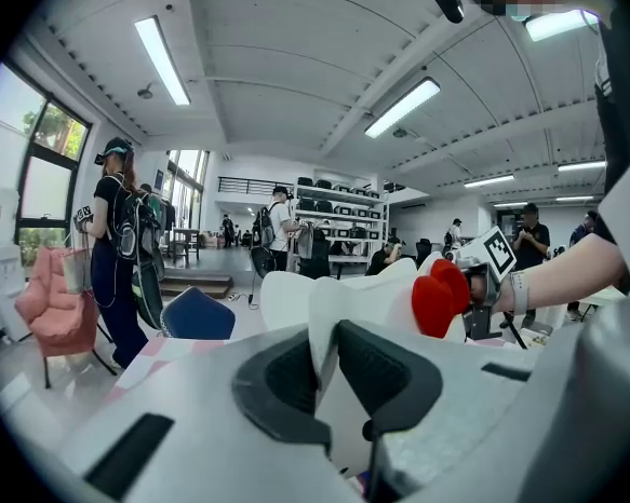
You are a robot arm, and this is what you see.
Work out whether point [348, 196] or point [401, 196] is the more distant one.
point [401, 196]

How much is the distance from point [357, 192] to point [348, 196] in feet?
1 foot

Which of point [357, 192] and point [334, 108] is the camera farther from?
point [357, 192]

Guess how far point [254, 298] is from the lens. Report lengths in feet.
8 feet

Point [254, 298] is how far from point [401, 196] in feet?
17 feet

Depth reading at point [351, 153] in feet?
11 feet

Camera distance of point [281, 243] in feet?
6 feet

